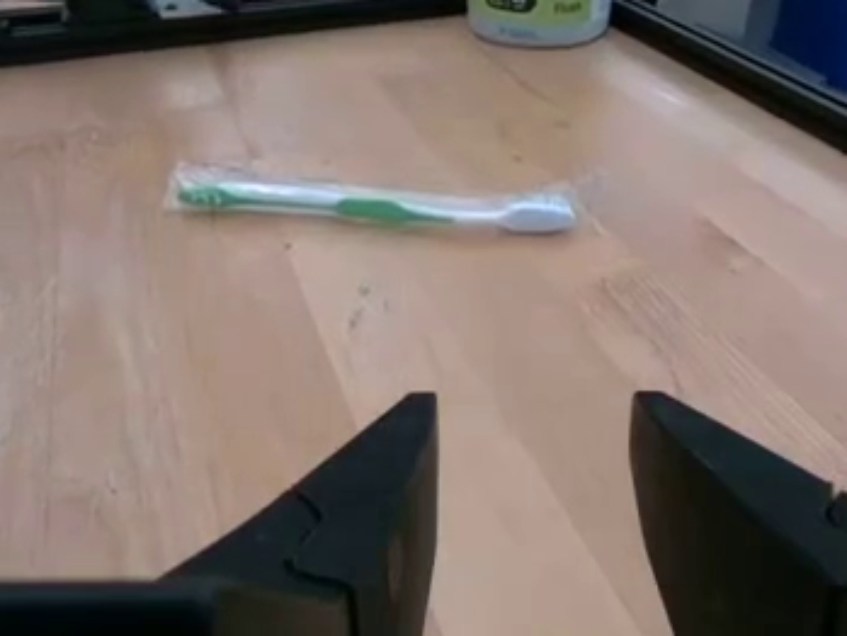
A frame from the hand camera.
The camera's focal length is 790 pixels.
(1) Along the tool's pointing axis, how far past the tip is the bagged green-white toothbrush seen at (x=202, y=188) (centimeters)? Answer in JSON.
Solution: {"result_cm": 28}
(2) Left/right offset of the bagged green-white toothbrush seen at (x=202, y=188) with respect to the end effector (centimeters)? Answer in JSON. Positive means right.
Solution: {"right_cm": -14}
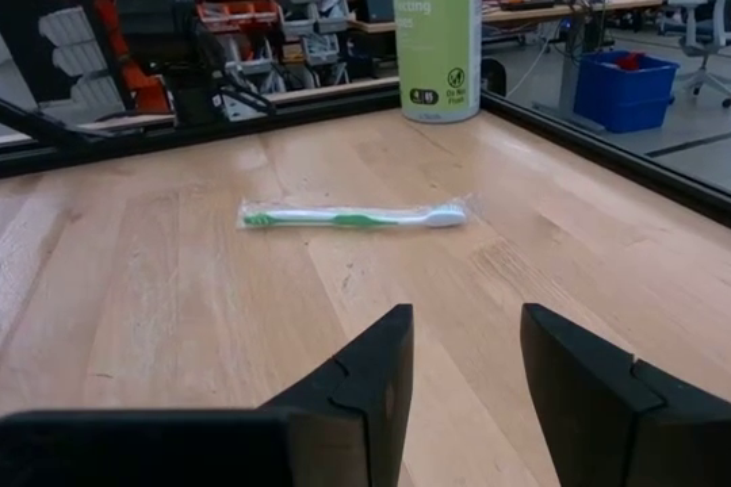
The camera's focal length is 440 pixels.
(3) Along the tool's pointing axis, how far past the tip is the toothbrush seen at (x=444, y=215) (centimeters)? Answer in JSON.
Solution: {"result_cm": 25}
